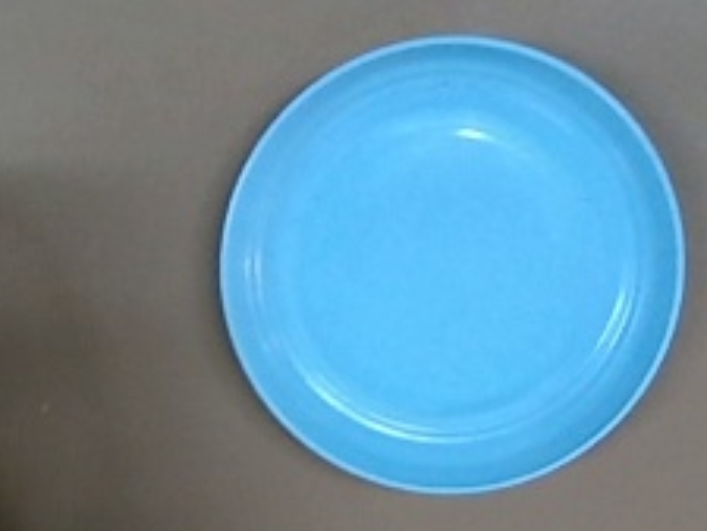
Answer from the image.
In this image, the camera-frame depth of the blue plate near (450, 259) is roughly 53 centimetres.
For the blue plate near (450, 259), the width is 20 centimetres.
